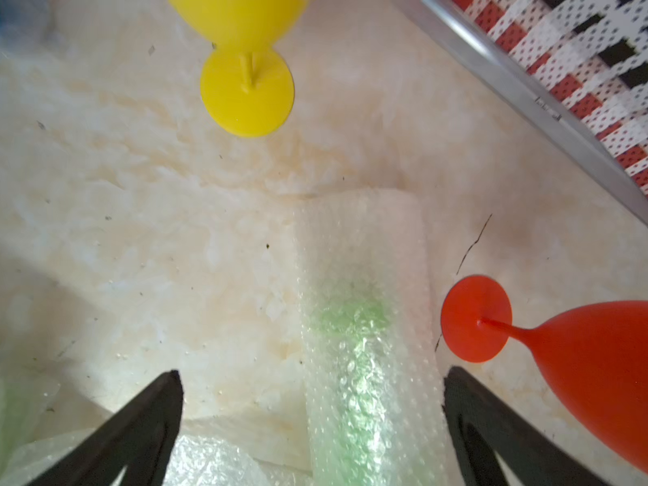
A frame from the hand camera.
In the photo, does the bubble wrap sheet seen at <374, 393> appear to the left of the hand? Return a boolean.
False
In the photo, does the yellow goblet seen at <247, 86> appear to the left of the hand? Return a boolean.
True
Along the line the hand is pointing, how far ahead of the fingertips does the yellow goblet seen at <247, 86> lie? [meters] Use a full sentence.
In the gripper's forward direction, the gap from the tips to the yellow goblet seen at <247, 86> measures 0.189 m.
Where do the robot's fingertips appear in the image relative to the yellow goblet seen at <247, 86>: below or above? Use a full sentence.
The robot's fingertips appear below the yellow goblet seen at <247, 86> in the image.
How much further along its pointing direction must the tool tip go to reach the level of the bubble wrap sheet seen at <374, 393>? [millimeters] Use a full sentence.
Measured along the approach axis, the fingertips are short of the bubble wrap sheet seen at <374, 393> by 41 mm.
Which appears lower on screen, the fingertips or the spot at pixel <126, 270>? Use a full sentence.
The fingertips are lower in the image.
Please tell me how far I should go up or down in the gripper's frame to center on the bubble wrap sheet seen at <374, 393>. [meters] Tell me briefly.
Shift 0.056 m down.
